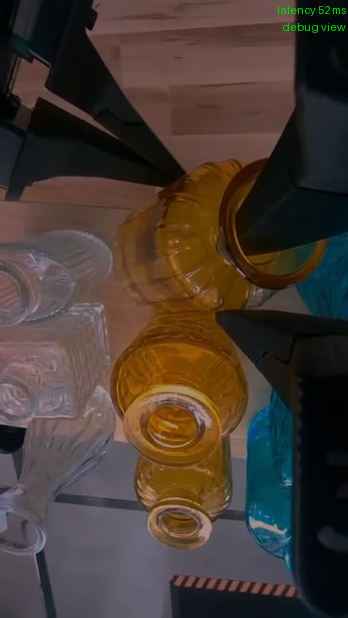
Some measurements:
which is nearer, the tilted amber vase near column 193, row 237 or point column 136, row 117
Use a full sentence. From the camera's viewpoint, the closer of the tilted amber vase near column 193, row 237 and point column 136, row 117 is the tilted amber vase near column 193, row 237.
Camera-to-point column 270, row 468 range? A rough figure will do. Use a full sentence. Measured from the camera, point column 270, row 468 is 18 centimeters away.
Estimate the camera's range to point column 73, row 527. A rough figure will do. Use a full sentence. As far as I can tell, point column 73, row 527 is 181 centimeters from the camera.
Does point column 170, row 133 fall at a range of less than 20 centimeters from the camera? no
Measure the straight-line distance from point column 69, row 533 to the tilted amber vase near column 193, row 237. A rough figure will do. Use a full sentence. In the real scene, point column 69, row 533 and the tilted amber vase near column 193, row 237 are separated by 229 centimeters, point to point.
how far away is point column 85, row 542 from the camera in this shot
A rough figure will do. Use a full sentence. Looking through the camera, point column 85, row 542 is about 184 centimeters away.
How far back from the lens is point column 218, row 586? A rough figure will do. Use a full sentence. The z-distance from the camera to point column 218, row 586 is 181 centimeters.
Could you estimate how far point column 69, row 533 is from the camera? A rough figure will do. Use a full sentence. Point column 69, row 533 appears at a camera distance of 183 centimeters.
